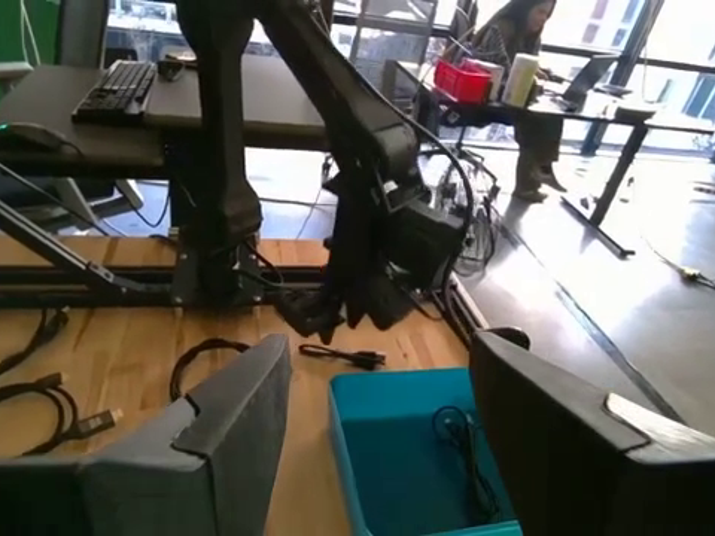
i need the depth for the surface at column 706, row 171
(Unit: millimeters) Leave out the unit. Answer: 4781
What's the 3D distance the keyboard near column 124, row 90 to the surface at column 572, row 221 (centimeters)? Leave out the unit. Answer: 307.1
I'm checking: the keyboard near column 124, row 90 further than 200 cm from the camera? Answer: No
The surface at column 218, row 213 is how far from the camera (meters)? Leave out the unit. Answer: 0.603
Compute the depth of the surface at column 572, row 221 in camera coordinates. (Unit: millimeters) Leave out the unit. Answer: 3409
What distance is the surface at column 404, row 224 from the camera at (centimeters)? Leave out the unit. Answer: 46.0
